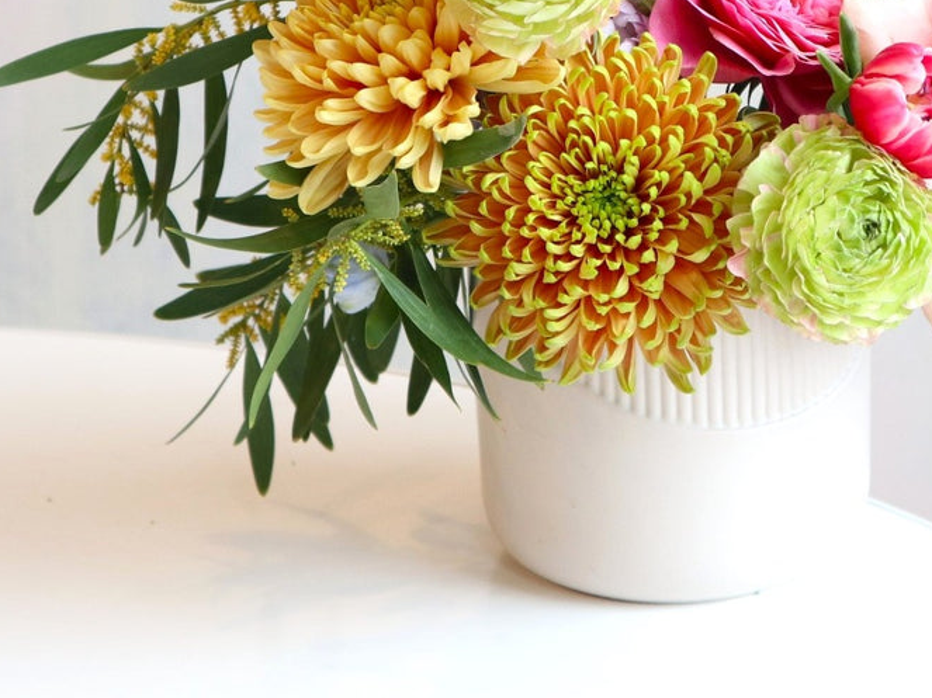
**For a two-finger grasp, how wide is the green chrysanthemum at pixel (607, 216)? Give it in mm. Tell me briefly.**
109 mm

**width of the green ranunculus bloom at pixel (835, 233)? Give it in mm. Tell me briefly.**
Roughly 68 mm.

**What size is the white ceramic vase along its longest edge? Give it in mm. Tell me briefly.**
Estimated 135 mm.

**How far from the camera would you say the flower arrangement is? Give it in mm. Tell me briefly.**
844 mm.

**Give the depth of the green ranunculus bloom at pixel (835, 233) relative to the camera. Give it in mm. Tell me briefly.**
Estimated at 766 mm.

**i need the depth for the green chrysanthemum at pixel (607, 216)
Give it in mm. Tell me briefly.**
Roughly 790 mm.

